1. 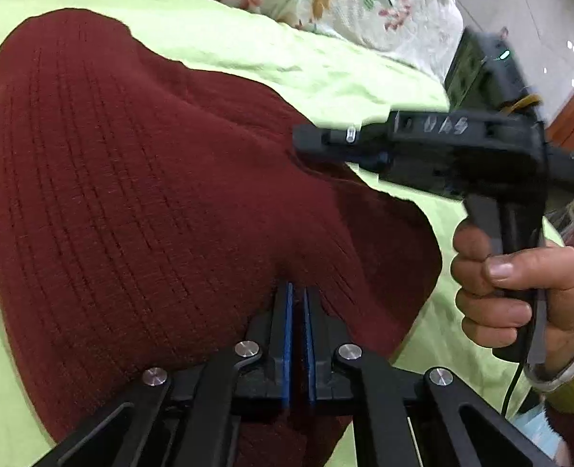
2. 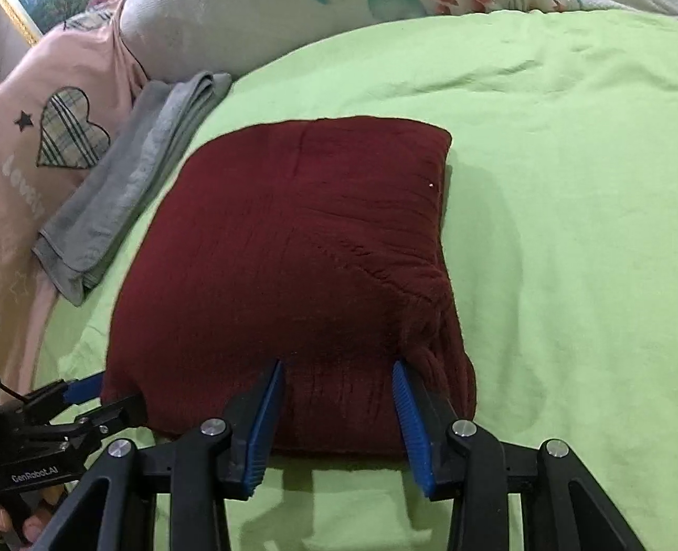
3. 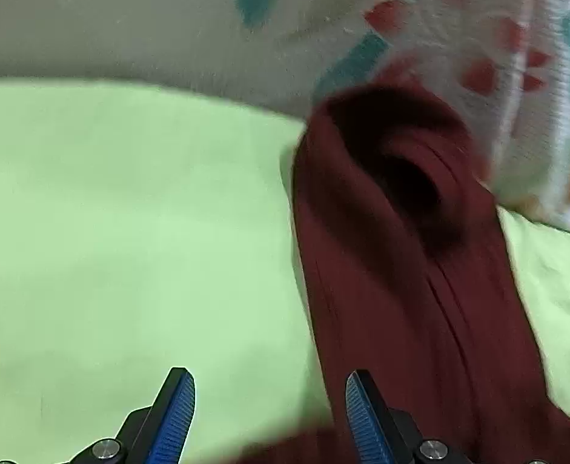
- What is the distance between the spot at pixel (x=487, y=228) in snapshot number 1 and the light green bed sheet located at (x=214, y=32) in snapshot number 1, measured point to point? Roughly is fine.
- The distance from the spot at pixel (x=487, y=228) in snapshot number 1 to the light green bed sheet located at (x=214, y=32) in snapshot number 1 is 382 millimetres.
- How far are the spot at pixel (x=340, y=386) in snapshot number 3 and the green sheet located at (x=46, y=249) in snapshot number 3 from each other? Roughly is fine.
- Measured in 3D, the distance from the spot at pixel (x=340, y=386) in snapshot number 3 to the green sheet located at (x=46, y=249) in snapshot number 3 is 177 millimetres.
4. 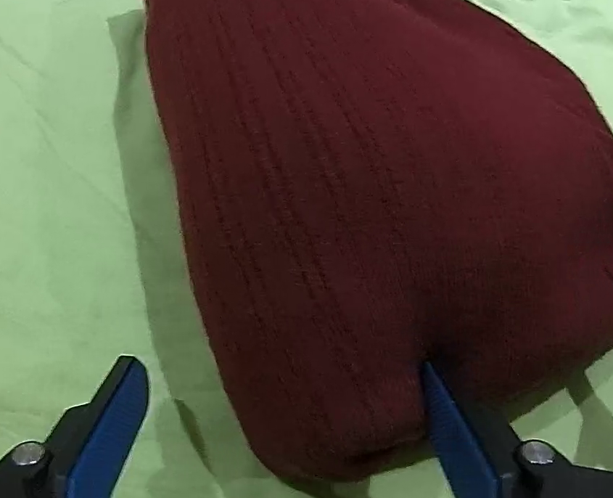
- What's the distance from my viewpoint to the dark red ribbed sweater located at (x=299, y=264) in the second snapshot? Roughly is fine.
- The dark red ribbed sweater located at (x=299, y=264) in the second snapshot sits 138 millimetres from the camera.
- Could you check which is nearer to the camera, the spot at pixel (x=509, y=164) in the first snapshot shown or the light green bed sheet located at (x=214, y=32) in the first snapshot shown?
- Looking at the spot at pixel (x=509, y=164) in the first snapshot shown and the light green bed sheet located at (x=214, y=32) in the first snapshot shown, the camera sits closer to the spot at pixel (x=509, y=164) in the first snapshot shown.
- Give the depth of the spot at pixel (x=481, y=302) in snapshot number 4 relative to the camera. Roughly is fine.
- The distance between the lens and the spot at pixel (x=481, y=302) in snapshot number 4 is 124 millimetres.
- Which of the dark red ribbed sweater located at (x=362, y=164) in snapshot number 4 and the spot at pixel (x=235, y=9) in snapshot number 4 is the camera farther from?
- Ranking the dark red ribbed sweater located at (x=362, y=164) in snapshot number 4 and the spot at pixel (x=235, y=9) in snapshot number 4 by depth, the farther comes out as the spot at pixel (x=235, y=9) in snapshot number 4.
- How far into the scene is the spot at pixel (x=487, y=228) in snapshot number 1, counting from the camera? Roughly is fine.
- In camera coordinates, the spot at pixel (x=487, y=228) in snapshot number 1 has a depth of 134 millimetres.
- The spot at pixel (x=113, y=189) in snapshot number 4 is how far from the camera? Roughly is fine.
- The distance from the camera to the spot at pixel (x=113, y=189) in snapshot number 4 is 163 millimetres.
